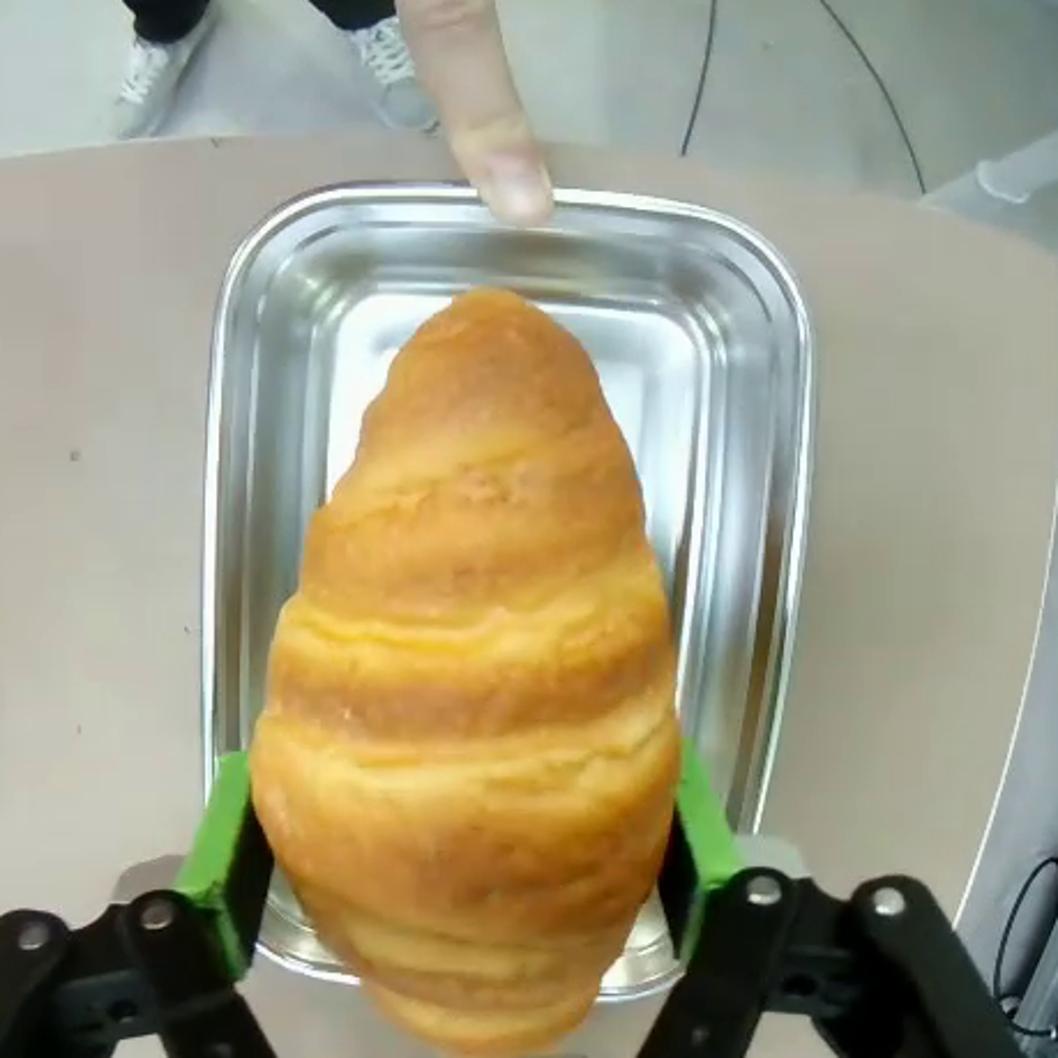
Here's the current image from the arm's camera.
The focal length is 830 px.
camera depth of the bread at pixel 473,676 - 4.1 in.
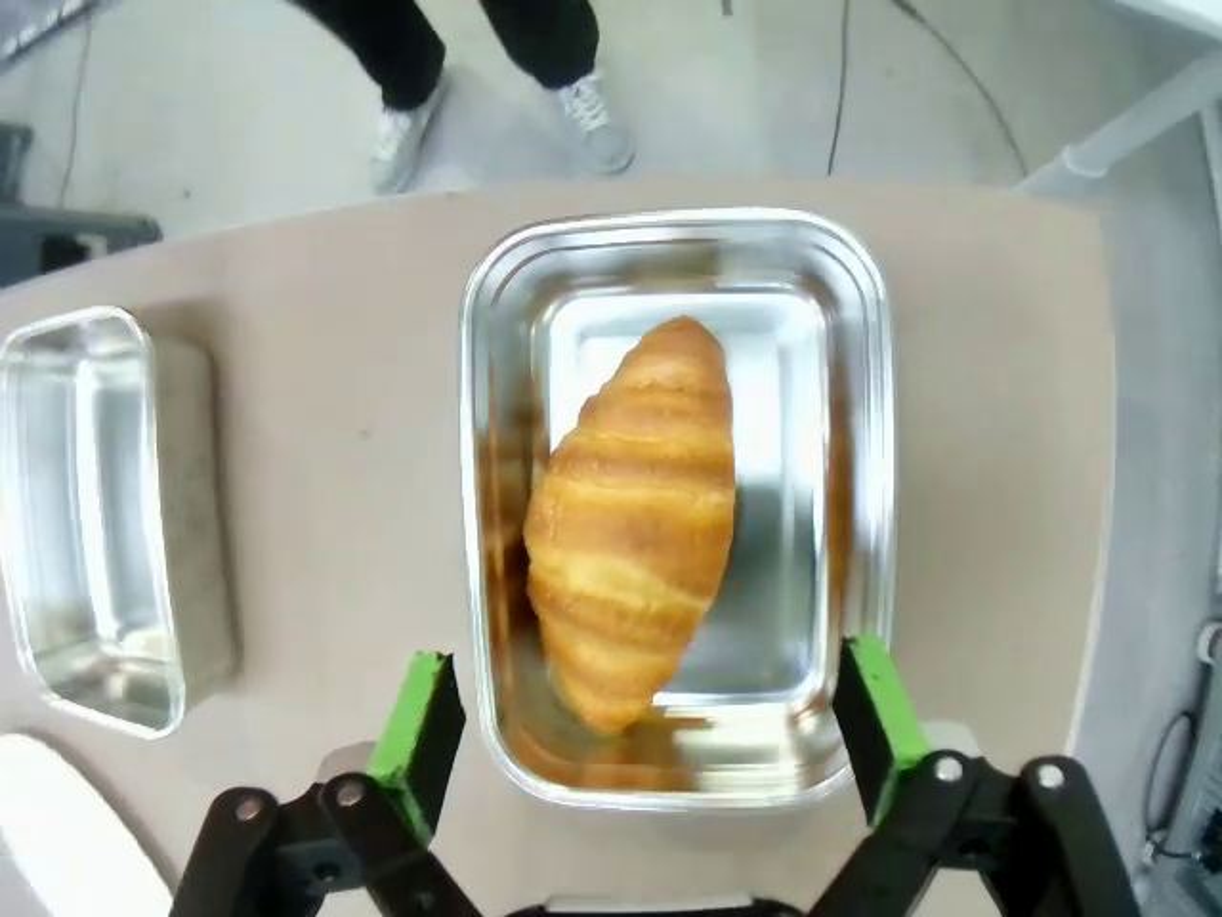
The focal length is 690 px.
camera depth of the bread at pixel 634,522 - 8.1 in.
